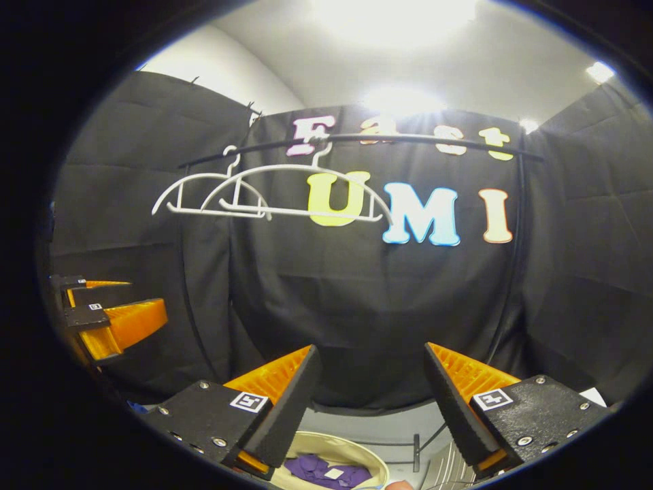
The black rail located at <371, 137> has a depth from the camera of 0.371 m.
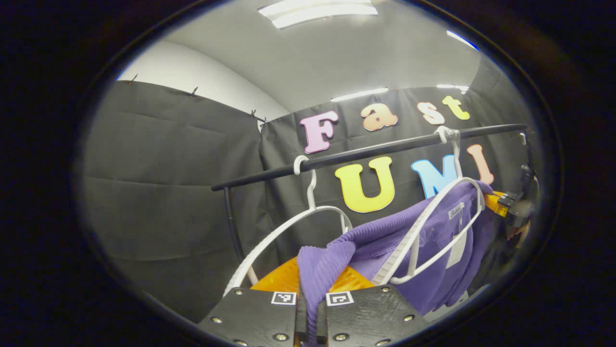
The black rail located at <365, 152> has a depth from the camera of 0.202 m.
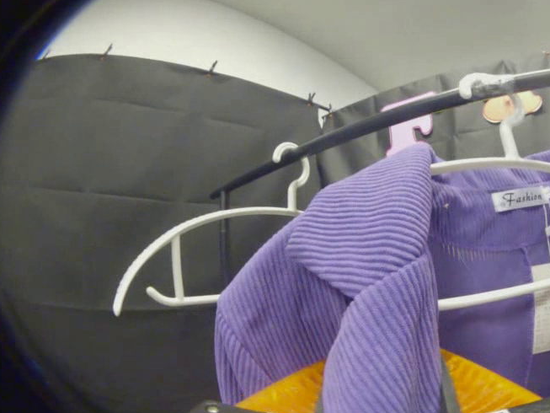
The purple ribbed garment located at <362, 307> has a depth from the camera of 0.089 m.
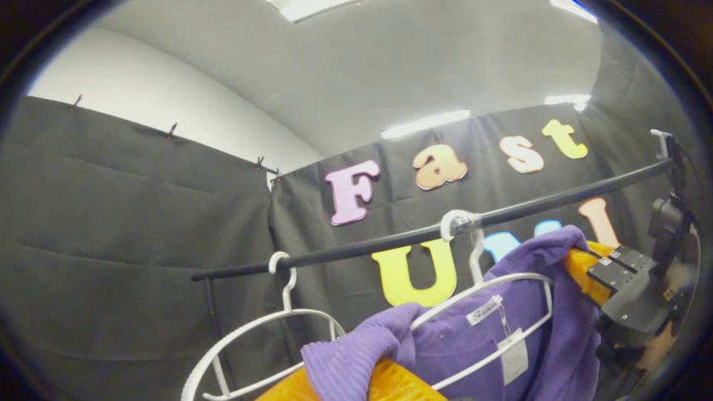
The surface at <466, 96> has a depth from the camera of 2.201 m.
